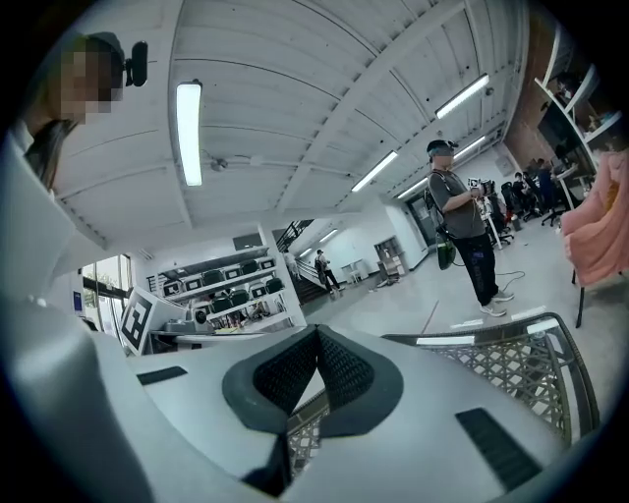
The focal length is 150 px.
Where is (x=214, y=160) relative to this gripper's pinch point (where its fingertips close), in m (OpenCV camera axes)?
(-1.188, -1.118, 1.262)

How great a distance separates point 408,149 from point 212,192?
13.924 feet

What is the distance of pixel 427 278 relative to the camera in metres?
3.00

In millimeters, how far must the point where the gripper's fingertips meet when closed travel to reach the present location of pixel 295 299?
3124

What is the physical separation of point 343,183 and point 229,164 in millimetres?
2694

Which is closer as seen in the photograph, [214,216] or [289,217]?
[214,216]

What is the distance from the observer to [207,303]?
2.01 meters

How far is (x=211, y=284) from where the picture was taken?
202.8cm

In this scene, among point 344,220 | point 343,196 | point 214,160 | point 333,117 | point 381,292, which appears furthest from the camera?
point 344,220

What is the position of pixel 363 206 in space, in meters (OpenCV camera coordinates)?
(1.647, -1.604, 5.051)

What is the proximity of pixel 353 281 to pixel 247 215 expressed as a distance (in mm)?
3760

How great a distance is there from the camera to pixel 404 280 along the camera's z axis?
12.354 feet

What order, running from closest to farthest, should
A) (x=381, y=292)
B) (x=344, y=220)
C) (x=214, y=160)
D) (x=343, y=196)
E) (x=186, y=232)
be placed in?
(x=214, y=160) → (x=186, y=232) → (x=381, y=292) → (x=343, y=196) → (x=344, y=220)

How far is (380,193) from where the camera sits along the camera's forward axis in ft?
16.40

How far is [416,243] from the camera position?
16.578 feet

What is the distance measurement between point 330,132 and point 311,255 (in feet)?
13.12

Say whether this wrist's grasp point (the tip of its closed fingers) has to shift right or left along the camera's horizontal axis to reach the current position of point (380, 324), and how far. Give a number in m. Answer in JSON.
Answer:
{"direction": "right", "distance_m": 0.978}

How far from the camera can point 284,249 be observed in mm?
5673

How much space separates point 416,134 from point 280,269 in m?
4.25

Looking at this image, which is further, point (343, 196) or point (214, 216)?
point (343, 196)

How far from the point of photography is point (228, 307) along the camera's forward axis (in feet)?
6.87

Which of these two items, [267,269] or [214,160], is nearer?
[214,160]

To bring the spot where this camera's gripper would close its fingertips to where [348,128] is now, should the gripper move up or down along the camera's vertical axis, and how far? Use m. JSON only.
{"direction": "up", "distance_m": 2.084}

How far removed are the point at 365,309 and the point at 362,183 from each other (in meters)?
2.77

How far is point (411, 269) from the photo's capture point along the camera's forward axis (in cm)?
429.9

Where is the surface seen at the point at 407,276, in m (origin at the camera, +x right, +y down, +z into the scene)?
(2.698, 0.747, 4.004)

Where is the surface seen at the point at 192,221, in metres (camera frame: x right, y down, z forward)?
(-2.607, -0.629, 2.526)
